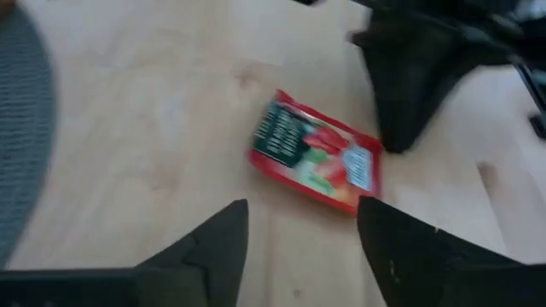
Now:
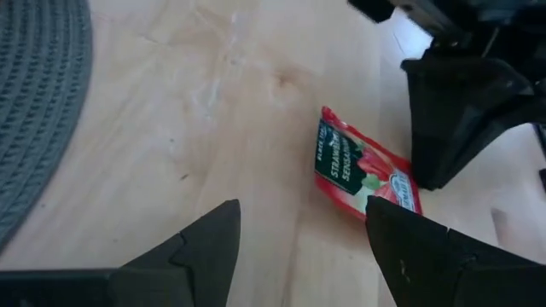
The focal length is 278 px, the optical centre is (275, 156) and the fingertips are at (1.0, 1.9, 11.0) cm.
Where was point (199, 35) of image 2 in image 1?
[157, 54]
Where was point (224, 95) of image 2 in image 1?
[188, 106]
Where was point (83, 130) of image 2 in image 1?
[56, 165]
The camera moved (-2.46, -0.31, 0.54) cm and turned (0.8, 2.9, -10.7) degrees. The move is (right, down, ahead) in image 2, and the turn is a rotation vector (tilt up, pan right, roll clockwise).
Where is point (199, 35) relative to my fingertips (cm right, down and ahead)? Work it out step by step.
Match in image 1: (157, 54)
Lens distortion: small
With the camera's turn undone = (157, 54) rotated by (-0.8, -2.9, 10.7) degrees = (162, 35)
Parallax in x = 162 - 199 = -37 px
Pixels from centre = 162 - 275 = -113 px
Depth = (focal length * move right - pixels from centre * move ahead) / parallax = (278 * (-2.46) - (-113) * 0.54) / (-37) = (-683.88 - (-61.02)) / (-37) = -622.86 / (-37) = 16.8 cm
Right of the camera = (x - centre x) * depth / focal length = (199 - 275) * 16.8 / 278 = -4.6 cm
Down from the camera = (y - centre y) * depth / focal length = (35 - 156) * 16.8 / 278 = -7.3 cm
From the fingertips = (right, down, depth) - fingertips = (-4.6, -7.3, 16.8) - (1.0, 1.9, 11.0) = (-5.6, -9.2, 5.8) cm
Between the fingers? no
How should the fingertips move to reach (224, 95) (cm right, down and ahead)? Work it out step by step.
Match in image 1: (188, 106)
Lens distortion: small
With the camera's turn undone = (188, 106) rotated by (-0.8, -2.9, 10.7) degrees = (183, 92)
Parallax in x = 183 - 224 = -41 px
Pixels from centre = 183 - 275 = -92 px
Depth = (focal length * move right - pixels from centre * move ahead) / parallax = (278 * (-2.46) - (-92) * 0.54) / (-41) = (-683.88 - (-49.68)) / (-41) = -634.2 / (-41) = 15.5 cm
Right of the camera = (x - centre x) * depth / focal length = (224 - 275) * 15.5 / 278 = -2.8 cm
Down from the camera = (y - centre y) * depth / focal length = (95 - 156) * 15.5 / 278 = -3.4 cm
From the fingertips = (right, down, depth) - fingertips = (-2.8, -3.4, 15.5) - (1.0, 1.9, 11.0) = (-3.8, -5.3, 4.5) cm
Between the fingers? no
